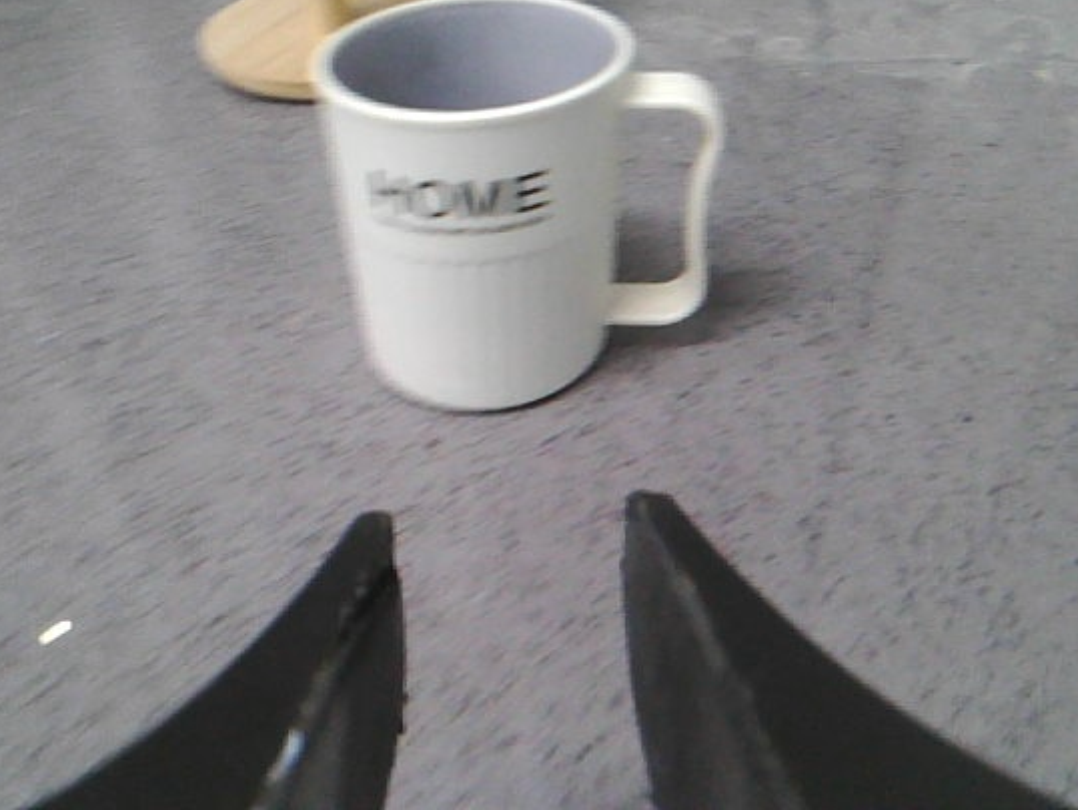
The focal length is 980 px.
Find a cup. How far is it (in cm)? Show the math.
Pixel: (475, 249)
Endpoints: (342, 226), (716, 159)
Apparent span = √((716 - 342)² + (226 - 159)²) = 380 px
Real span ≈ 10.6 cm
Depth = focal length · real span / apparent span = 980 · 10.6 / 380 = 27.3 cm
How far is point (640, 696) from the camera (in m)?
0.106
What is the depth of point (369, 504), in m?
0.267
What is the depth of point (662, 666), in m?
0.094
